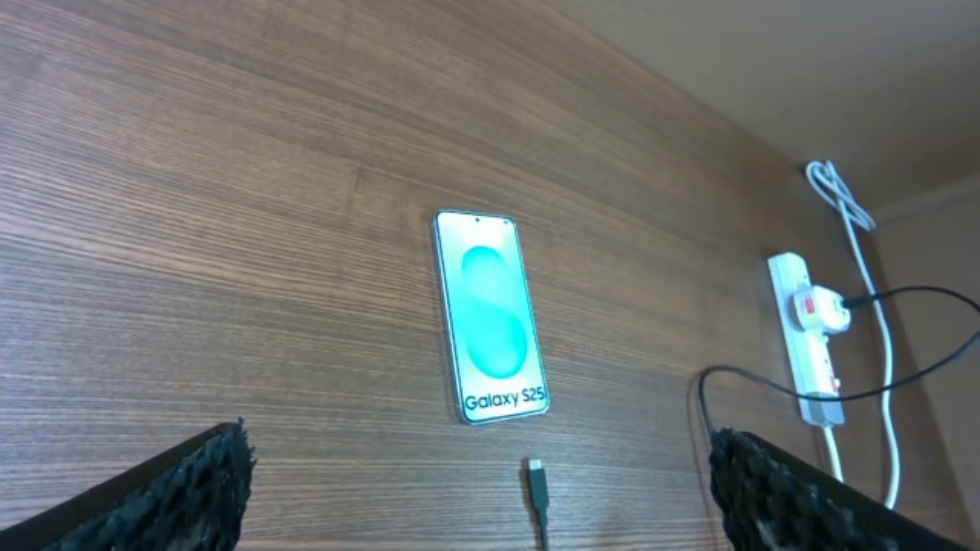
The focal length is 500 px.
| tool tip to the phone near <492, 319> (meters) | 0.245 |
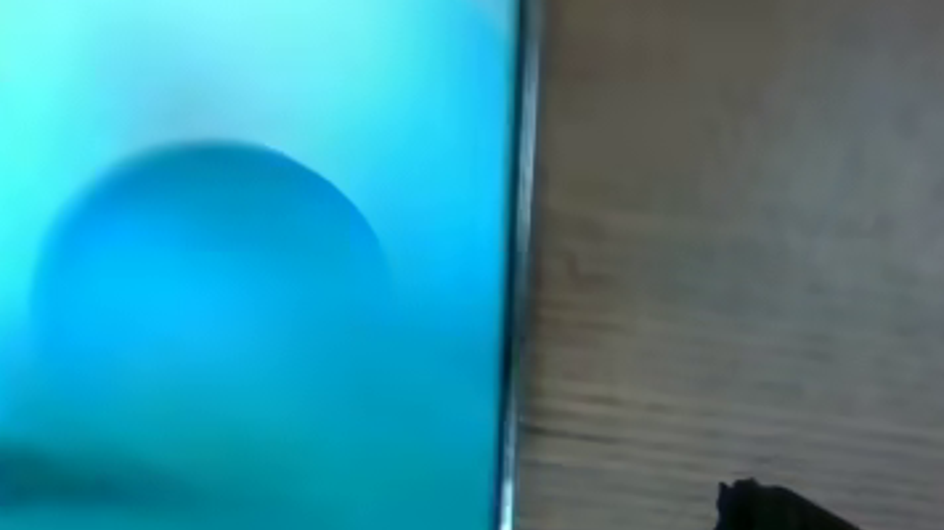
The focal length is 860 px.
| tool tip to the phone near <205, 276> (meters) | 0.032 |
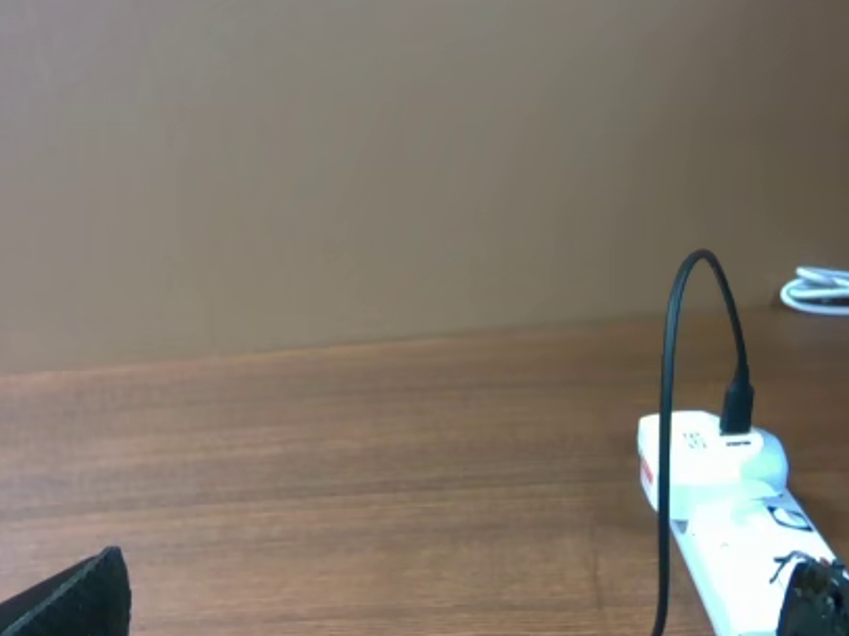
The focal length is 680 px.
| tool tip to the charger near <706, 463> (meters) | 0.272 |
